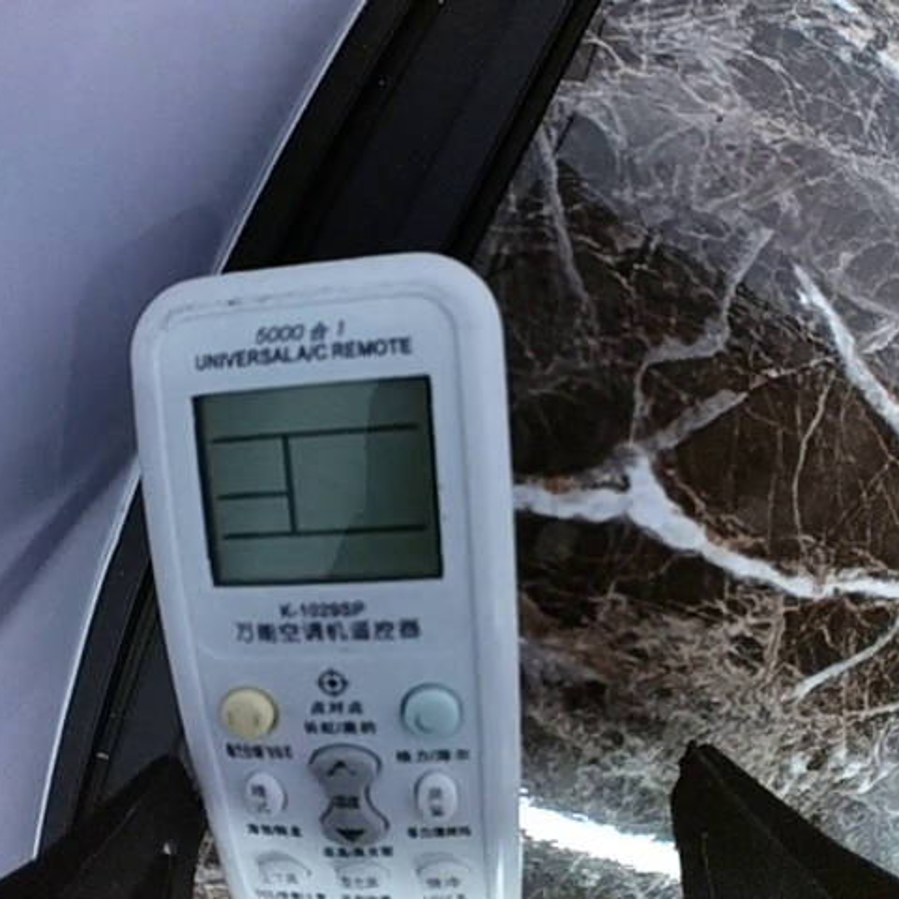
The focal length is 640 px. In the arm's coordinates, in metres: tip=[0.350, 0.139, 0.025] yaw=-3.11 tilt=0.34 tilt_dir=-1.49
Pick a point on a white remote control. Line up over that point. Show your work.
White remote control: at (328, 598)
Spot straight below the gripper: (438, 792)
Offset right in the picture ~ -0.013 m
Offset up in the picture ~ 0.037 m
Picture right, in the arm's axes = (cos(yaw), sin(yaw)) = (cos(-3.11), sin(-3.11)) = (-1.000, -0.032)
Picture up, in the arm's axes = (-sin(yaw), cos(yaw)) = (0.032, -1.000)
Move = offset right * picture right + offset up * picture up = -0.013 * (-1.000, -0.032) + 0.037 * (0.032, -1.000) = (0.014, -0.037) m
New position = tip + move = (0.350, 0.139) + (0.014, -0.037) = (0.364, 0.102) m
Distance to move = sqrt(0.014**2 + (-0.037)**2) = 0.040 m
Lined up already (within 0.02 m)? 0.040 >= 0.02, so no
